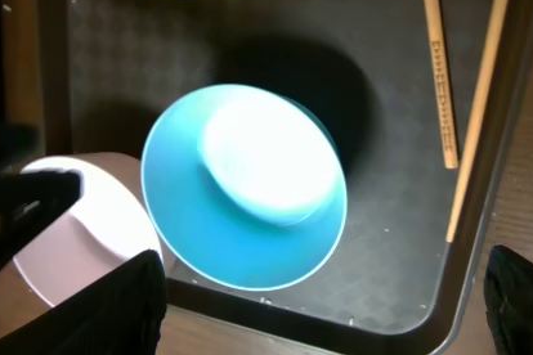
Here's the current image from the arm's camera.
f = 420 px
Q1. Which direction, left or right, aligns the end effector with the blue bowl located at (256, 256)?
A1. Left.

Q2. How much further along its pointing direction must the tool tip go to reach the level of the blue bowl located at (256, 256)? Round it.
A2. 13 centimeters.

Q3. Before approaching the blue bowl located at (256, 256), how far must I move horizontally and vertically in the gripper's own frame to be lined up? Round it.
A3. Left: 4 centimeters / down: 10 centimeters.

